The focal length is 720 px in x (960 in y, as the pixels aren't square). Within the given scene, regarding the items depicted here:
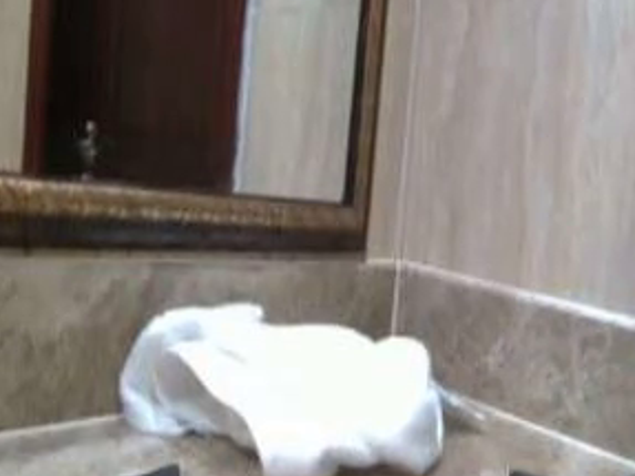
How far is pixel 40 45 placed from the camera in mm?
1761

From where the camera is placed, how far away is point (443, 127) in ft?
3.306

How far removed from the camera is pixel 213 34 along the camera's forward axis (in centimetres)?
140.2

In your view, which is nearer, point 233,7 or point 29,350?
point 29,350

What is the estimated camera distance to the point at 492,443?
811mm

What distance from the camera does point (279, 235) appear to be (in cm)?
85.5

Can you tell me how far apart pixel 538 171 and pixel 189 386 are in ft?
1.599

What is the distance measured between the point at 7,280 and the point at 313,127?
616 millimetres

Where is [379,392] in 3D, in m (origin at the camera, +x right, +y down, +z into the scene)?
(0.059, 0.114, 0.703)

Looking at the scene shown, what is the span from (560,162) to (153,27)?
3.245 feet

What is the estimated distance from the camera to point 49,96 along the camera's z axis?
1770mm

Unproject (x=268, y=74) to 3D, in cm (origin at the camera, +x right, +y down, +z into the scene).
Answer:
(-8.5, -20.8, 123.1)

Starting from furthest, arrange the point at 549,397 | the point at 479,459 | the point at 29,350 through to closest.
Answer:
1. the point at 549,397
2. the point at 479,459
3. the point at 29,350

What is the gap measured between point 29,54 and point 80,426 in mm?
1304

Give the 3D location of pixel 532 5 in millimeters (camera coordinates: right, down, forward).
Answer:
(273, -222, 926)

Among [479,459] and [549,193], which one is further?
[549,193]

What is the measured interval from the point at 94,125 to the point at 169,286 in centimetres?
105.5

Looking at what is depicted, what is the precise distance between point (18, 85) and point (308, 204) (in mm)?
1249

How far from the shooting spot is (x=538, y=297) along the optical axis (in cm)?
89.2

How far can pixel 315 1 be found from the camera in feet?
3.854

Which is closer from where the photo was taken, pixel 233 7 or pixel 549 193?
pixel 549 193

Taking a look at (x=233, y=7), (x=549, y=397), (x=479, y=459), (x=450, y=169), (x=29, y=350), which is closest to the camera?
(x=29, y=350)

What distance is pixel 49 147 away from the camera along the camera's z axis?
1.774 meters
